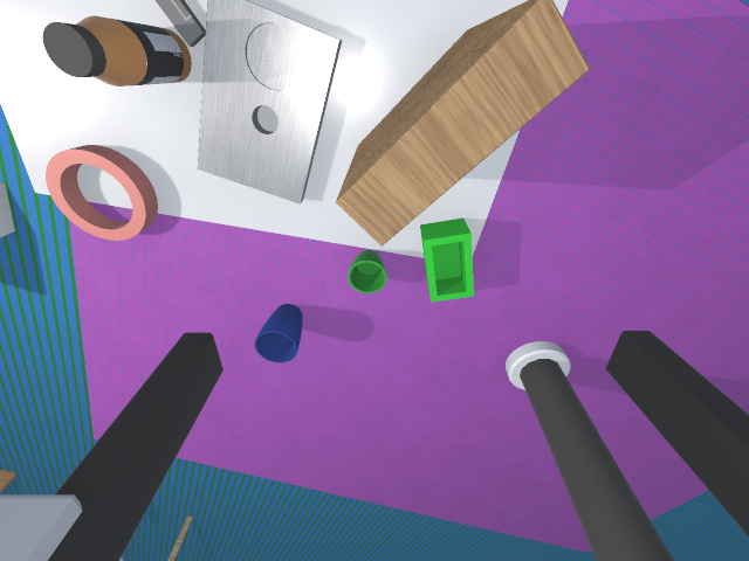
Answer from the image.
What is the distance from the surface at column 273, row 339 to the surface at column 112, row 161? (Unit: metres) 0.273 meters.
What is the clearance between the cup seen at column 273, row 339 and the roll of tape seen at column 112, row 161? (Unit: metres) 0.182 meters.
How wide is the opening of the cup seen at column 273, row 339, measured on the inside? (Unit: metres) 0.052 meters.
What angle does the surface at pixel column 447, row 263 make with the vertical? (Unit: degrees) 90°.
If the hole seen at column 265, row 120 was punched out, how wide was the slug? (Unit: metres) 0.026 meters.
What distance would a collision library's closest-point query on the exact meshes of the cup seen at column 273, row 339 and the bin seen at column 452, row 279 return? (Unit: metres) 0.178 meters.
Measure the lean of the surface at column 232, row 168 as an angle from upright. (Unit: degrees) 90°.
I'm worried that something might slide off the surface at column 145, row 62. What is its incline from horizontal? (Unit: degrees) 90°.
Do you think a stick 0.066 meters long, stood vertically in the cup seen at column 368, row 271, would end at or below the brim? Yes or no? No.
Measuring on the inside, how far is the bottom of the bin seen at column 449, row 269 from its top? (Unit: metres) 0.035 meters.
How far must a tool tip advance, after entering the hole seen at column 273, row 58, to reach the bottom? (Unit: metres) 0.003 meters.
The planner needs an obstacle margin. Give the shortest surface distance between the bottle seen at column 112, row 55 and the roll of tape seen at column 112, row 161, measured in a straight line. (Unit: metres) 0.100 meters.
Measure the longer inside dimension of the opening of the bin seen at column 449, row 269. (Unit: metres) 0.068 meters.
